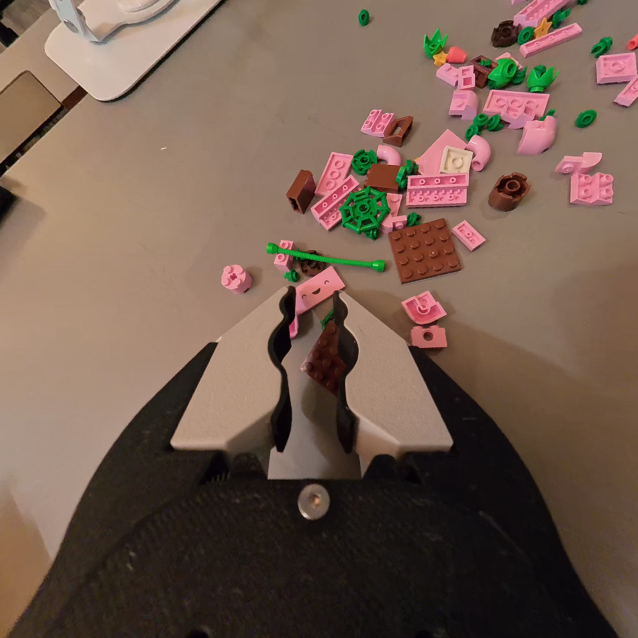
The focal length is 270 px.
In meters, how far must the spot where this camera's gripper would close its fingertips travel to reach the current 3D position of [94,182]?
0.23

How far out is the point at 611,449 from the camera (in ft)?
0.38

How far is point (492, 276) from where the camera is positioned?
142 mm

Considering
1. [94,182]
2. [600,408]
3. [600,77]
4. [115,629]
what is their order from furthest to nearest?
[94,182] > [600,77] > [600,408] > [115,629]

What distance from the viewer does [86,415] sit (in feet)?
0.56

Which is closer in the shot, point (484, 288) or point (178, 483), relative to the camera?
point (178, 483)

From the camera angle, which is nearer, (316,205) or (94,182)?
(316,205)

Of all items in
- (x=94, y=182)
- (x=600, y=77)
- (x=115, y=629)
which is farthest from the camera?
(x=94, y=182)

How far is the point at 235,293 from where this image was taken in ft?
0.56

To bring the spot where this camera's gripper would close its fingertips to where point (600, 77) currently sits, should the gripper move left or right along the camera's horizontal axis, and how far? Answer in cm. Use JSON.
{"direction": "right", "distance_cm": 15.8}

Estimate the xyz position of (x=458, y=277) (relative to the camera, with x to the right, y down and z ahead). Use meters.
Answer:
(0.076, -0.022, 0.146)

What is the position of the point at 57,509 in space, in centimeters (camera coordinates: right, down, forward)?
(-15.6, 11.4, 16.0)

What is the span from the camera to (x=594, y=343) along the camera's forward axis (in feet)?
0.41

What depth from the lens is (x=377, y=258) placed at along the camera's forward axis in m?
0.16

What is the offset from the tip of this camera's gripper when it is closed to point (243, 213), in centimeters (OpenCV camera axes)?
(-5.2, -5.9, 3.3)

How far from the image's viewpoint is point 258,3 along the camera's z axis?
23.6cm

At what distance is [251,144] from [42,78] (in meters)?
0.28

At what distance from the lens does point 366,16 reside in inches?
7.81

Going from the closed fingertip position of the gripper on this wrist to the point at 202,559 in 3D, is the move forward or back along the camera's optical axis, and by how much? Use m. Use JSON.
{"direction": "back", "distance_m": 0.110}

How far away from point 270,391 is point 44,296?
0.24m

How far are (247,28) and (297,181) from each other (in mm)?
188

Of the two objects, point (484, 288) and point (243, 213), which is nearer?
point (484, 288)

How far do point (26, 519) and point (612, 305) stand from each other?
0.34m

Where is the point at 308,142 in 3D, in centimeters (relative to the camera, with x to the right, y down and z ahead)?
(-0.8, -12.4, 18.9)

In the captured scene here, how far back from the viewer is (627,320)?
12.5cm

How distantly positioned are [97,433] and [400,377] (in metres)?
0.19

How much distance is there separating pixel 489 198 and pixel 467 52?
11.4 centimetres
